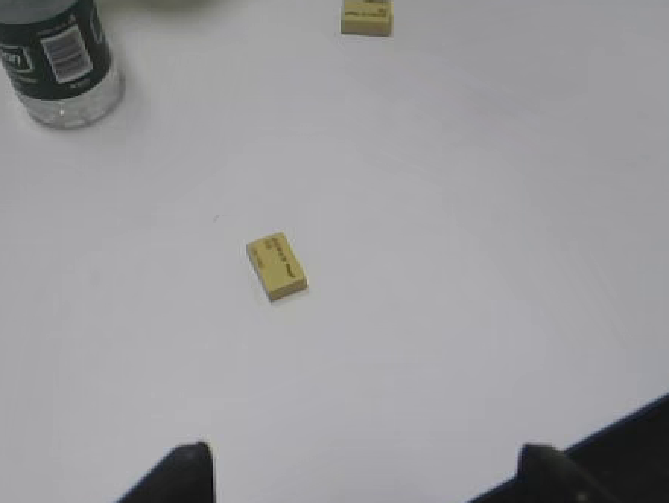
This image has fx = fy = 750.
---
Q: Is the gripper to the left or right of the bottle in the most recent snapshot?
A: right
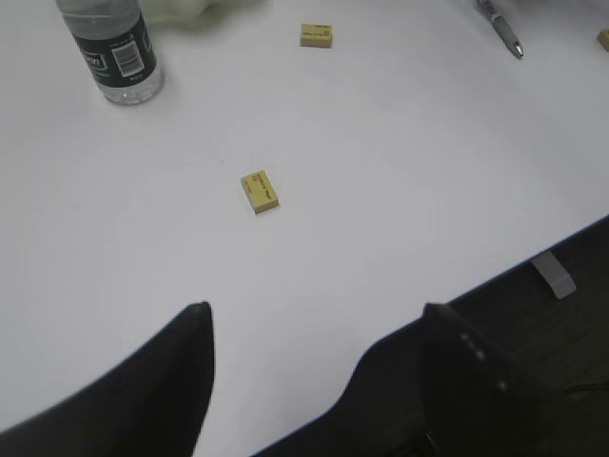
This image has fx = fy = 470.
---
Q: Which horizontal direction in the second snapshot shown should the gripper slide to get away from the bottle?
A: right
